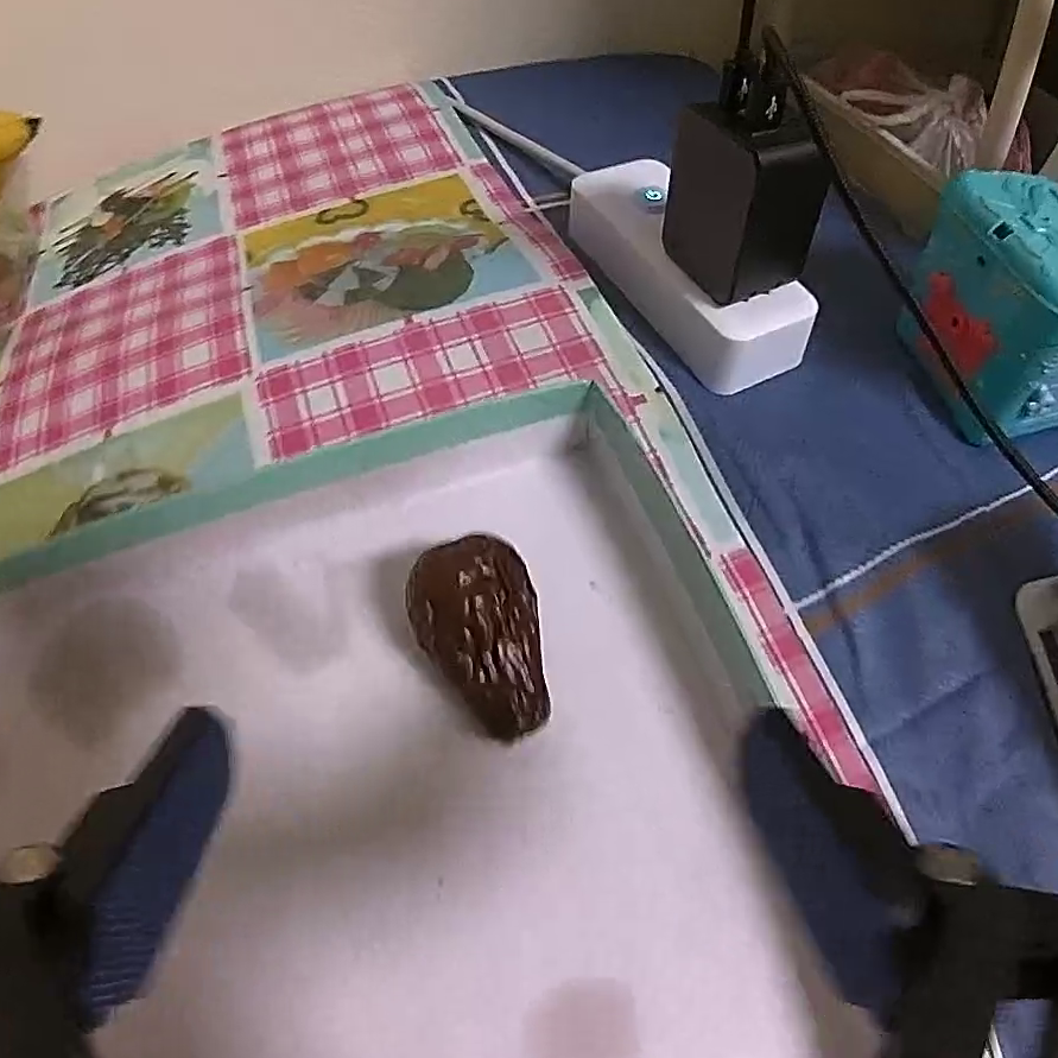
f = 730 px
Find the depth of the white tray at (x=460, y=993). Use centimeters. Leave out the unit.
15.6

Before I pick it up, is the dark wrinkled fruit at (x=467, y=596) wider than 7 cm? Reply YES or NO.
NO

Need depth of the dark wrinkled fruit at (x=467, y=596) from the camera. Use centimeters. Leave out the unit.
18.4

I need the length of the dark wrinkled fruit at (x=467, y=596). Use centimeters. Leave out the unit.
5.4

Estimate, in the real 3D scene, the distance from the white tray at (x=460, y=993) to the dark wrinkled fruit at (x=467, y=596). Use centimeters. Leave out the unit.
10.4

